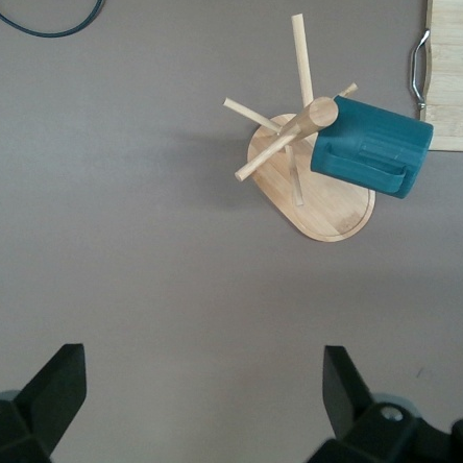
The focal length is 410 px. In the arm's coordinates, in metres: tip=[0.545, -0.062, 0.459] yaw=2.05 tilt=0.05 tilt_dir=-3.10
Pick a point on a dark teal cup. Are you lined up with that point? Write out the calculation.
Dark teal cup: at (373, 149)
Going straight down, the gripper lands at: (217, 243)
Gap right in the picture ≈ 0.145 m
Gap up in the picture ≈ 0.110 m
Picture right, in the arm's axes = (cos(yaw), sin(yaw)) = (cos(2.05), sin(2.05)) = (-0.461, 0.887)
Picture up, in the arm's axes = (-sin(yaw), cos(yaw)) = (-0.887, -0.461)
Move = gap right * picture right + gap up * picture up = 0.145 * (-0.461, 0.887) + 0.110 * (-0.887, -0.461) = (-0.164, 0.078) m
Target = tip + move = (0.545, -0.062) + (-0.164, 0.078) = (0.381, 0.016) m
Distance to move = sqrt((-0.164)^2 + 0.078^2) = 0.182 m
Lined up (within 0.02 m)? 0.182 >= 0.02, so no
